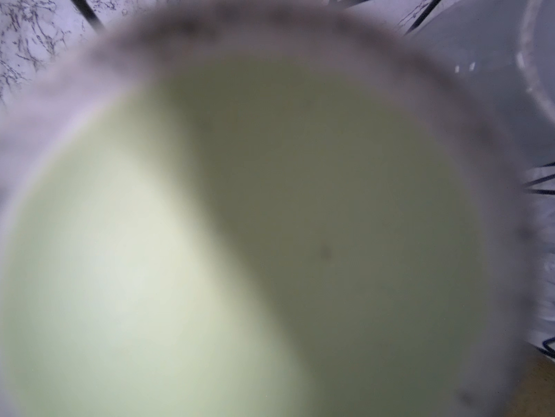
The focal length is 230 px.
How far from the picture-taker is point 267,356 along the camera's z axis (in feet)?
0.240

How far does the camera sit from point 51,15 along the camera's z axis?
15.4 centimetres

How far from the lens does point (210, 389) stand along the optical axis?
0.071 metres

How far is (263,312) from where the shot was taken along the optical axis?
0.076m

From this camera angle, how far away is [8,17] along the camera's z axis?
5.80 inches

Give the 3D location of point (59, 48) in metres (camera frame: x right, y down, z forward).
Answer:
(-0.166, -0.114, 0.156)

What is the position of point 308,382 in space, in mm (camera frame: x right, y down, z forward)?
(9, 49, 73)

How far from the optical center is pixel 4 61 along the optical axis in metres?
0.148

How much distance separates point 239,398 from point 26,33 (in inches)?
10.31

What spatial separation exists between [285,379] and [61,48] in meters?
0.247

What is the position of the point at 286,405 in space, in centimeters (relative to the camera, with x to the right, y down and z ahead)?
(0.2, 4.5, 5.9)

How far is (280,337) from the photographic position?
7.5 cm

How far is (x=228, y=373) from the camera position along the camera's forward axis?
0.233ft

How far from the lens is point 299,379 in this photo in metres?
0.072
